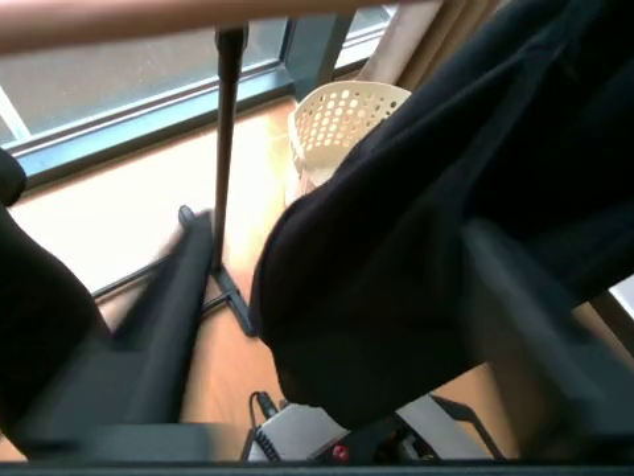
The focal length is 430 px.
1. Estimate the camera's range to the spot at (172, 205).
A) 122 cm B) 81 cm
A
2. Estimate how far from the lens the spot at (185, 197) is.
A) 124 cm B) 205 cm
A
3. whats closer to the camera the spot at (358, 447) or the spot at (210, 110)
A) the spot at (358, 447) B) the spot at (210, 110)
A
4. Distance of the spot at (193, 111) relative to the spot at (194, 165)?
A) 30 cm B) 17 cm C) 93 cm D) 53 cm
B
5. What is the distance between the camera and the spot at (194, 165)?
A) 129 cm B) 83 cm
A
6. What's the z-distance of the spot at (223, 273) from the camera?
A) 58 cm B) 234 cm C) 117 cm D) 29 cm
C
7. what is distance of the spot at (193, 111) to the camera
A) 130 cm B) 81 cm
A
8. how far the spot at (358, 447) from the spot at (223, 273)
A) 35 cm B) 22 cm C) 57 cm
C
